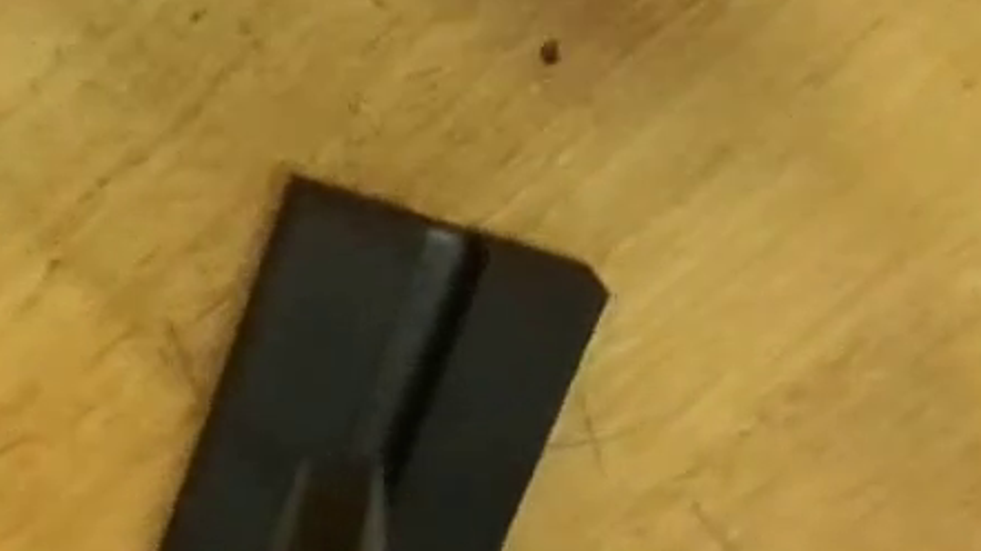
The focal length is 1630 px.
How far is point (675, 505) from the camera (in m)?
0.347
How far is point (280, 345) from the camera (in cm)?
30.7
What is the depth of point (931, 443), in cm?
35.5
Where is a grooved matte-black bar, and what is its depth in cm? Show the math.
Location: (413, 325)
Edge pixels: (217, 386), (516, 505)
Size in pixels = √((516 - 217)² + (505 - 386)²) = 322 px
Actual size ≈ 6.5 cm
Distance from the camera = focal length · actual size / size in pixels = 1630 · 6.5 / 322 = 32.9 cm
